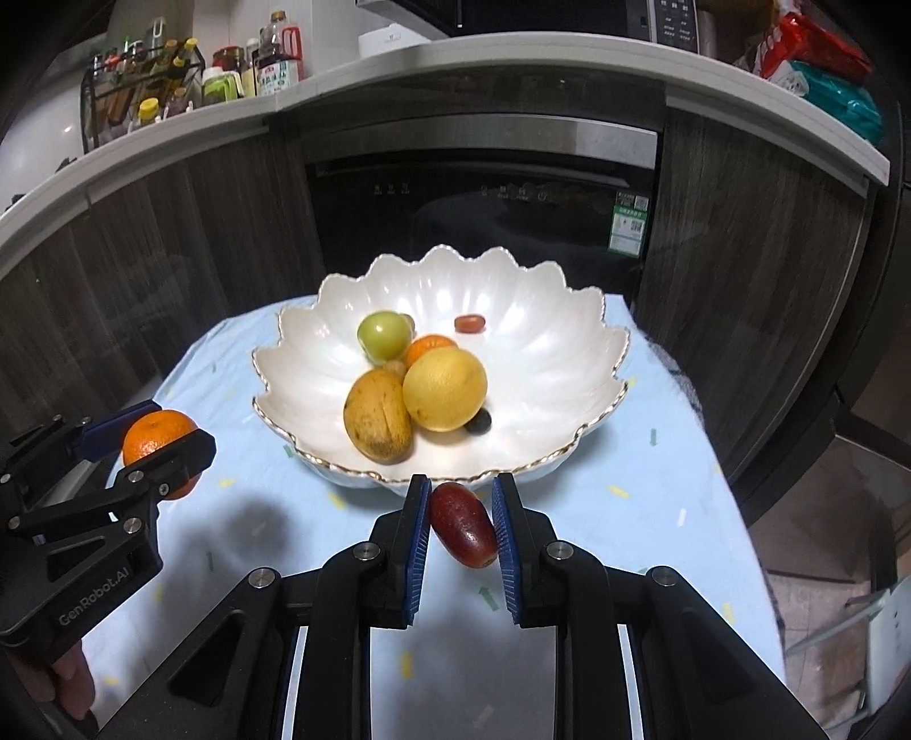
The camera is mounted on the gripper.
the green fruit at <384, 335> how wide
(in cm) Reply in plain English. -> Around 4.4 centimeters, I'd say.
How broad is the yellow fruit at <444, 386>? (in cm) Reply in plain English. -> 5.7 centimeters
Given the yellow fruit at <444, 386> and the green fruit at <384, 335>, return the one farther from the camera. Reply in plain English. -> The green fruit is further away.
